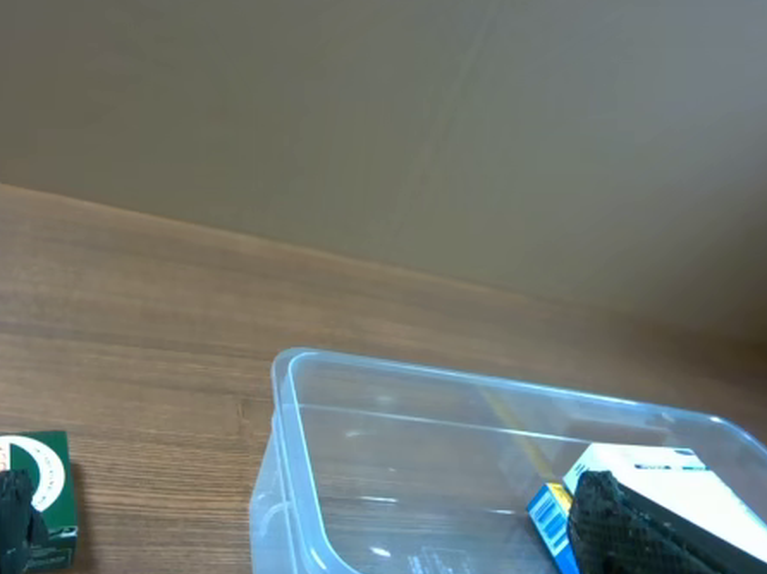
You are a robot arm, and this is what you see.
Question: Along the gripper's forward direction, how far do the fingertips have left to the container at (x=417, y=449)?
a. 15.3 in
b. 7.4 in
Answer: b.

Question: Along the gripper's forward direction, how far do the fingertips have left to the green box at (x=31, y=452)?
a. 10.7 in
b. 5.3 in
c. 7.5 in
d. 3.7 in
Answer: b.

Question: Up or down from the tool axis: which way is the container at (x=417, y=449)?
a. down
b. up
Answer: a.

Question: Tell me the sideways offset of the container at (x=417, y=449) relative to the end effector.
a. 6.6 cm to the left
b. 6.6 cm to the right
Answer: b.

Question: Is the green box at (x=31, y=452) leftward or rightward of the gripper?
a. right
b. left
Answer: b.

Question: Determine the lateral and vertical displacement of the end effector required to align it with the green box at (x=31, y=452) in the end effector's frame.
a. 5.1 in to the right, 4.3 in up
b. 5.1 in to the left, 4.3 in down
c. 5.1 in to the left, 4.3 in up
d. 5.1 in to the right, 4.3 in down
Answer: b.

